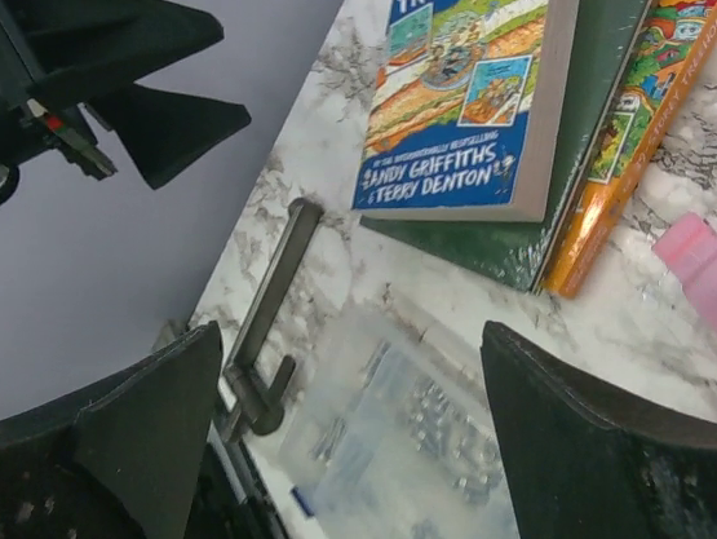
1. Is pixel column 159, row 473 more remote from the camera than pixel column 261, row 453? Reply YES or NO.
NO
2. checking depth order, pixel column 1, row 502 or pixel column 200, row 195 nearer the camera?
Pixel column 1, row 502, it seems.
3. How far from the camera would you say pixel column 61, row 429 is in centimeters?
Roughly 7.7 cm.
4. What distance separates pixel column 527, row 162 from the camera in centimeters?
Roughly 24.9 cm from the viewpoint.
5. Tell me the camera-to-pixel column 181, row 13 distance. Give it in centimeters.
23.1 cm from the camera.
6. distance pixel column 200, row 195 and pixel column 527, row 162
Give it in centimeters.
~43.4 cm
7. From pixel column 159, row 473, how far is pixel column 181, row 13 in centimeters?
It comes to 20.7 cm.
